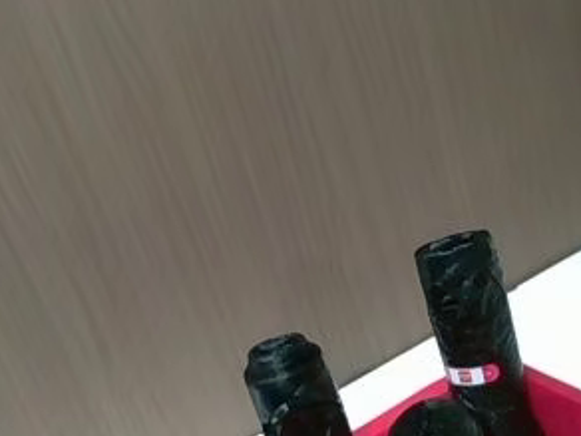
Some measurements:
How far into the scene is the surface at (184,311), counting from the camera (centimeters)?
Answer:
The range from the camera to the surface at (184,311) is 58.4 cm.
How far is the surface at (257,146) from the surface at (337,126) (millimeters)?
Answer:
A straight line from the surface at (257,146) to the surface at (337,126) would be 68 mm long.
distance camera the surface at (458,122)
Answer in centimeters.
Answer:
Seen from the camera, the surface at (458,122) lies at a depth of 66.1 cm.
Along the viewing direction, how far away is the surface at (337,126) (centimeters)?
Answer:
In this image, the depth of the surface at (337,126) is roughly 61.2 cm.
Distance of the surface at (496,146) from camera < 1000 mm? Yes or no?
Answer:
Yes
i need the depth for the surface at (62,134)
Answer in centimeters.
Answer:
The surface at (62,134) lies at roughly 52.5 cm from the camera.
